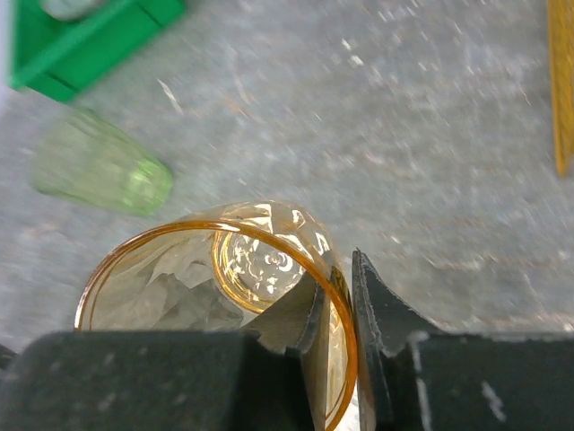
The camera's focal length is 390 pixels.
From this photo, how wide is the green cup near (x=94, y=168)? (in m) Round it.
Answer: 0.07
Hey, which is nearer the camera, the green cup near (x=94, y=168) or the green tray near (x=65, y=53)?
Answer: green cup
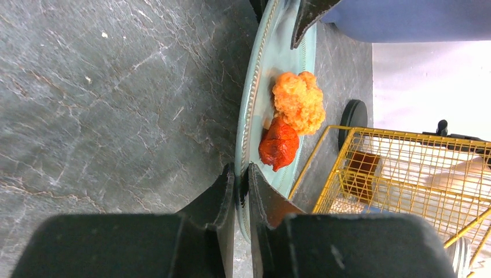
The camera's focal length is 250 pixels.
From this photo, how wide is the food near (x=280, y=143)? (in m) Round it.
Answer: 0.03
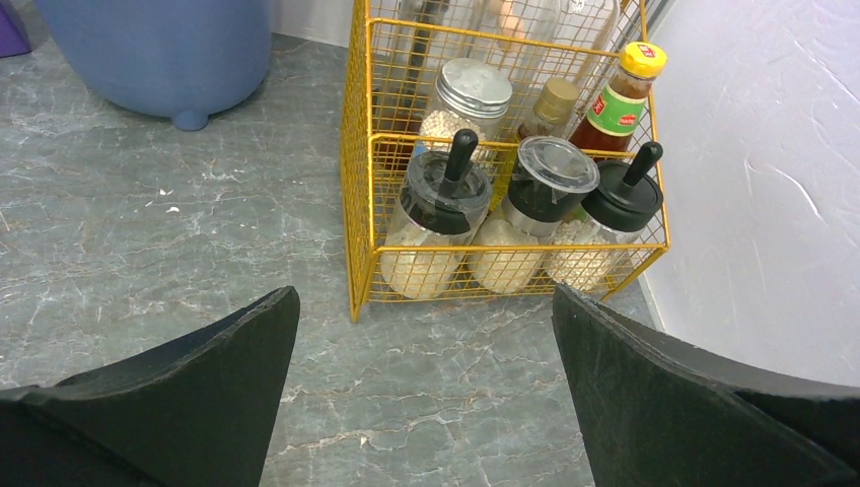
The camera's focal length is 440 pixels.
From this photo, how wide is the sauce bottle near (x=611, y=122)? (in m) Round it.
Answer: 0.04
